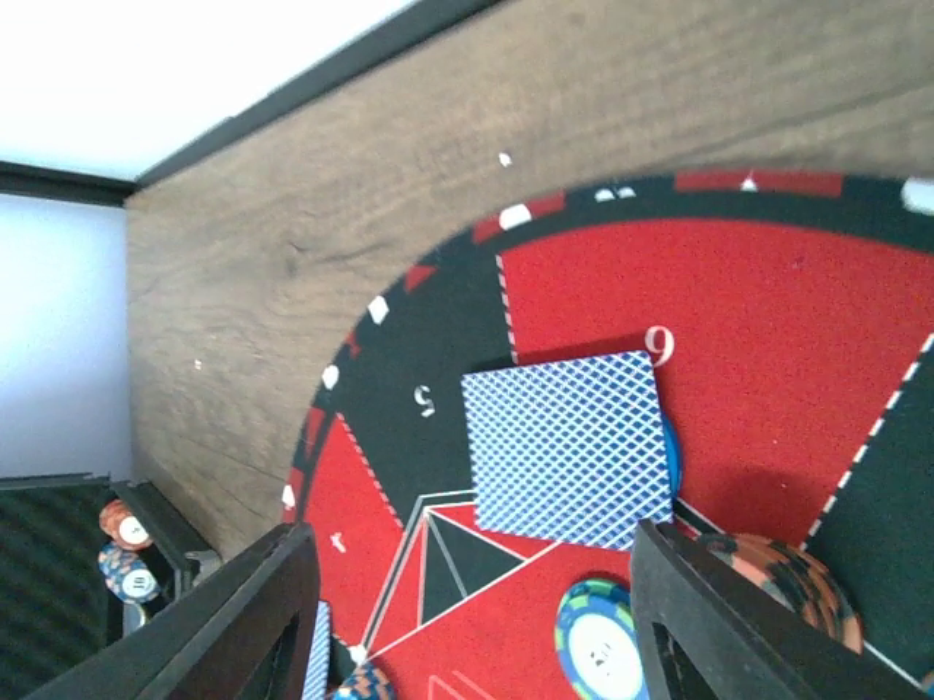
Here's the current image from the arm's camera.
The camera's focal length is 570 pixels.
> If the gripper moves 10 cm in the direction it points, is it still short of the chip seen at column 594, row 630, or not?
no
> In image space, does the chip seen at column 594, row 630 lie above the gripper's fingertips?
No.
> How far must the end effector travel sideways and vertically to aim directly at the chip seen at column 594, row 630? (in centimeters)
Jog 4.1 cm to the right and 9.3 cm down.
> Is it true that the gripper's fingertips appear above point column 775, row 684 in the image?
Yes.
